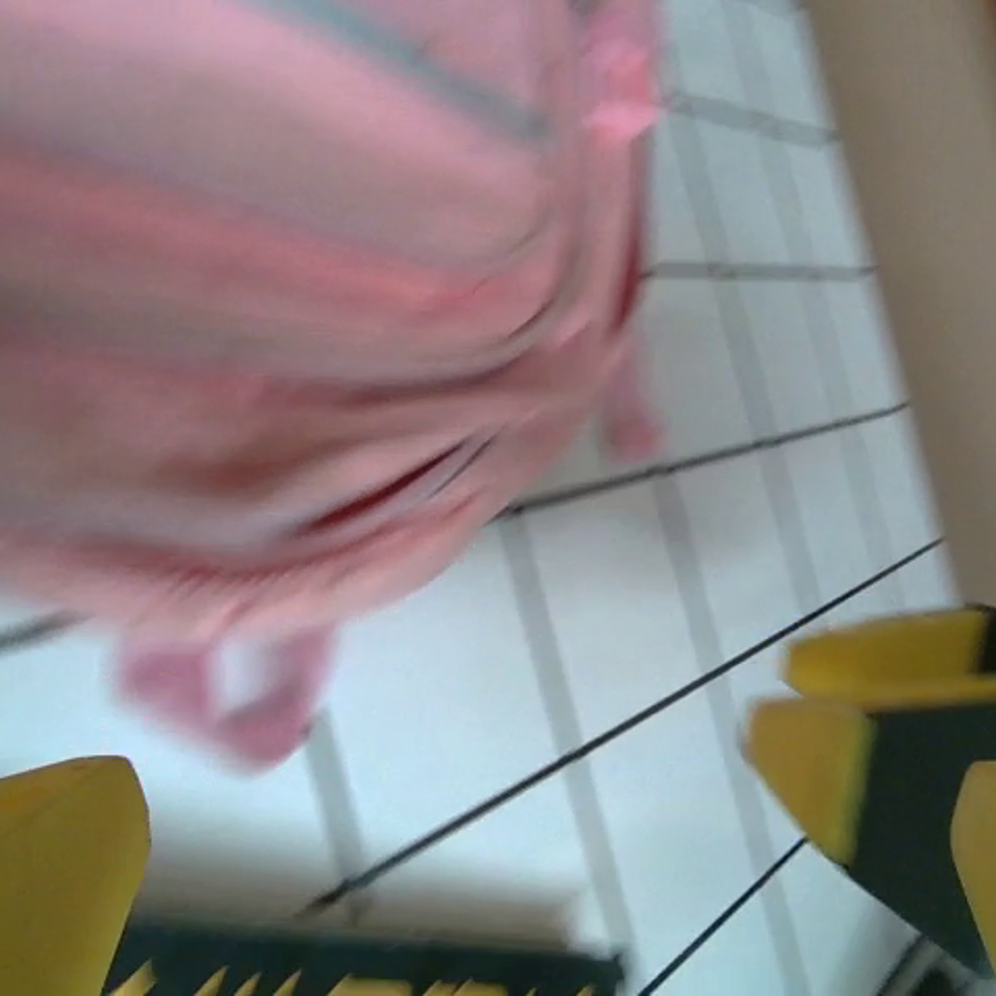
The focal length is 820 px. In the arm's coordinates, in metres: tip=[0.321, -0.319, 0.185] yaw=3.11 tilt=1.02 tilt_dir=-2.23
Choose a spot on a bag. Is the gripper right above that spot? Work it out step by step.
Bag: at (252, 312)
Where the gripper would land: (92, 771)
Offset right in the image ≈ -0.001 m
Offset up in the image ≈ 0.105 m
Image right, in the arm's axes = (cos(yaw), sin(yaw)) = (cos(3.11), sin(3.11)) = (-1.000, 0.032)
Image up, in the arm's axes = (-sin(yaw), cos(yaw)) = (-0.032, -1.000)
Move = offset right · image right + offset up · image up = -0.001 · (-1.000, 0.032) + 0.105 · (-0.032, -1.000) = (-0.002, -0.105) m
Target = tip + move = (0.321, -0.319) + (-0.002, -0.105) = (0.319, -0.424) m
Distance to move = √((-0.002)² + (-0.105)²) = 0.105 m
Lined up (within 0.02 m)? 0.105 ≥ 0.02, so no
